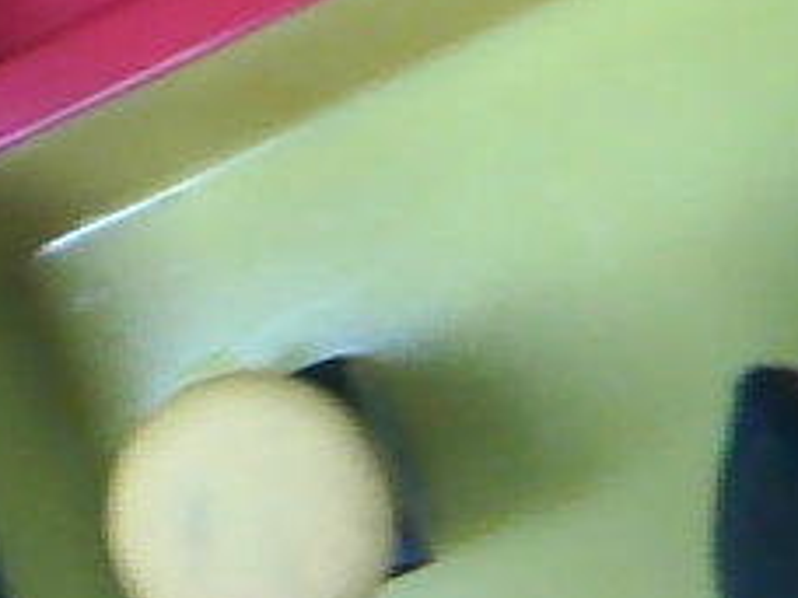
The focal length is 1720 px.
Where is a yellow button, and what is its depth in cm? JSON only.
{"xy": [253, 508], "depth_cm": 22.9}
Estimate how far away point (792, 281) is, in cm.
29.4
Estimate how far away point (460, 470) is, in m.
0.297
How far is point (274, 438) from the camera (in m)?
0.230
